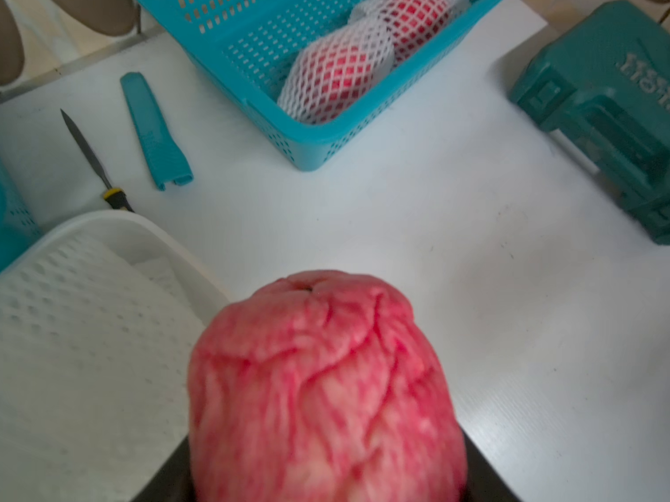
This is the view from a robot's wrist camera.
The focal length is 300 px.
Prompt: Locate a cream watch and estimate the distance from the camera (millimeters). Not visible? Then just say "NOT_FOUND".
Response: NOT_FOUND

